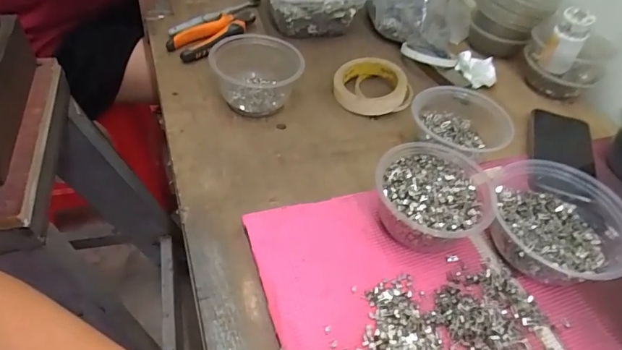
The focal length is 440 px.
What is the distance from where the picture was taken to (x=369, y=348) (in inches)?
14.42

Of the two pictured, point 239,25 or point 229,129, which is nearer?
point 229,129

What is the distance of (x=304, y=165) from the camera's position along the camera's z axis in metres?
0.513

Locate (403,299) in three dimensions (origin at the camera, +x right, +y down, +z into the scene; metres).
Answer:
(0.084, 0.113, 0.397)

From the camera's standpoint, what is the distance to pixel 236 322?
383mm

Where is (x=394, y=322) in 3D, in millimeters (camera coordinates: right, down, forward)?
(73, 129, 382)

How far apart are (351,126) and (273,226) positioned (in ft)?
0.651

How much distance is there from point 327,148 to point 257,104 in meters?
0.108

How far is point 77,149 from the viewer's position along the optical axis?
2.394 ft

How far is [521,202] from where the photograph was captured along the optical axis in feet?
1.524

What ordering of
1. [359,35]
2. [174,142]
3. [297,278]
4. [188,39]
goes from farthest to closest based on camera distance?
[359,35] → [188,39] → [174,142] → [297,278]

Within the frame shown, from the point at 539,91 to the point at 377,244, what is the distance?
40.6 cm

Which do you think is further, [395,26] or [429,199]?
[395,26]

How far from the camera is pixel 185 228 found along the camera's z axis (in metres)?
0.443

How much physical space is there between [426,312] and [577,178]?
0.701 feet

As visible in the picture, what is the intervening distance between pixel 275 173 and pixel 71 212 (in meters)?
0.897

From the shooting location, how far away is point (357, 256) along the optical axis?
0.428m

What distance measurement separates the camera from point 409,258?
433mm

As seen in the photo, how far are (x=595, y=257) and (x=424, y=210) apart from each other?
0.175 meters

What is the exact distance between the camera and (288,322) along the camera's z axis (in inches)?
14.88

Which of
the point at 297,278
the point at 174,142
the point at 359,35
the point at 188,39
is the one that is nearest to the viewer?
the point at 297,278

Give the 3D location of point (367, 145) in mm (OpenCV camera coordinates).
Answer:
(72, -37, 552)
